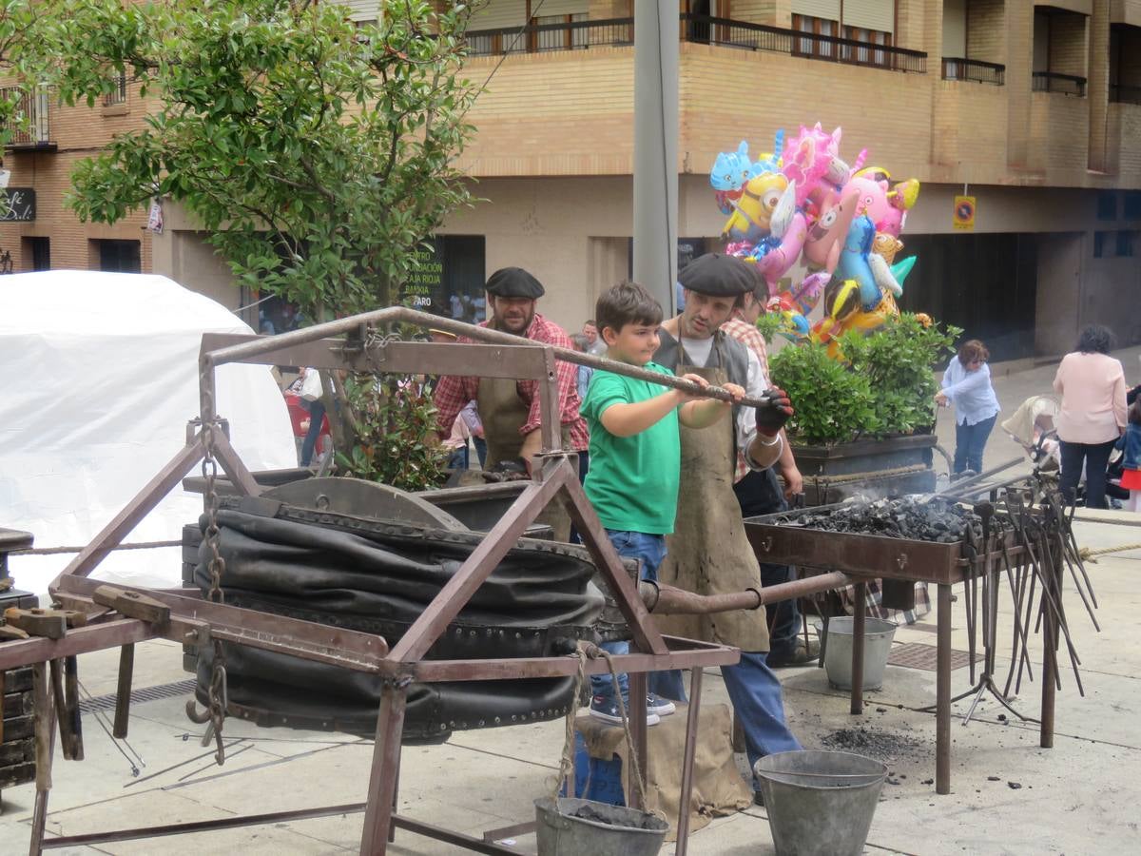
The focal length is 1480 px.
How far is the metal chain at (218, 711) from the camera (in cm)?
375.0
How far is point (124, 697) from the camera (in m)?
4.488
